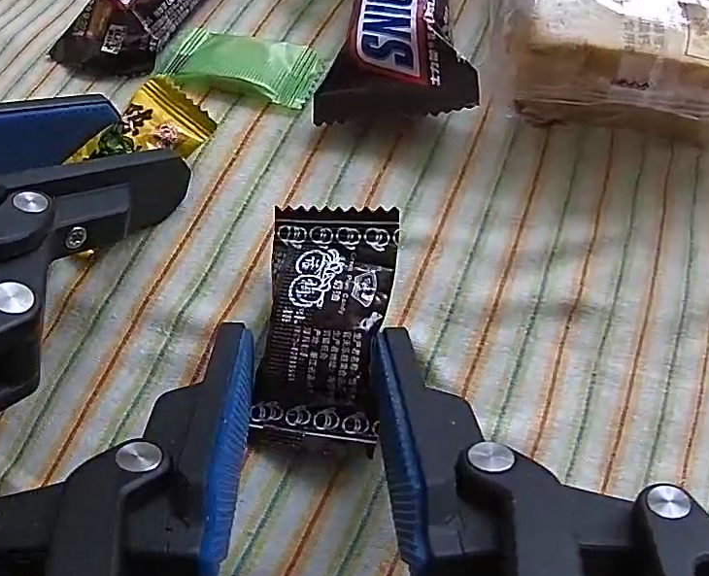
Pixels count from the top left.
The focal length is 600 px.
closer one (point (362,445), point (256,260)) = point (362,445)
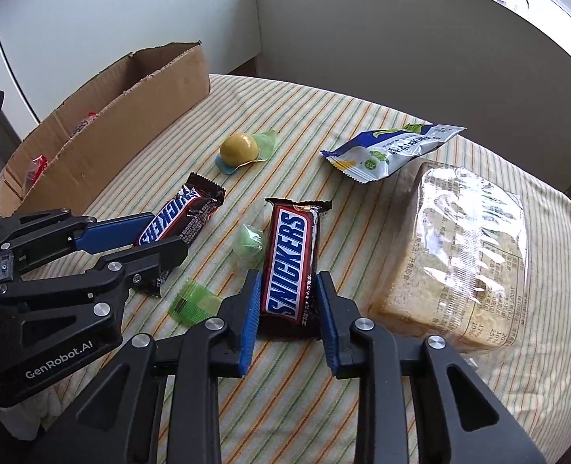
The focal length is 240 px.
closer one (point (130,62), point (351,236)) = point (351,236)
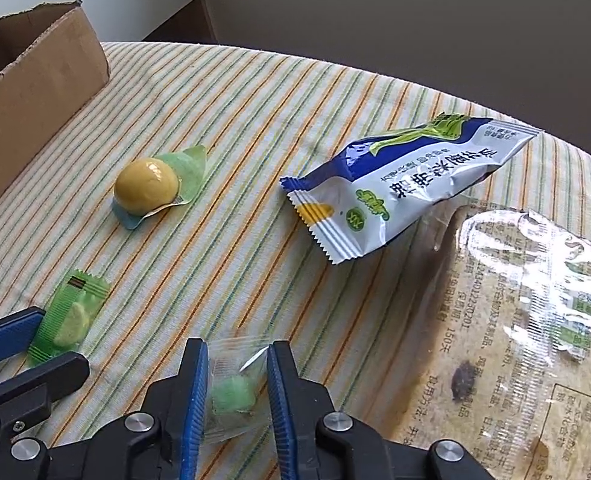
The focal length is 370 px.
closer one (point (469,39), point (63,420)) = point (63,420)
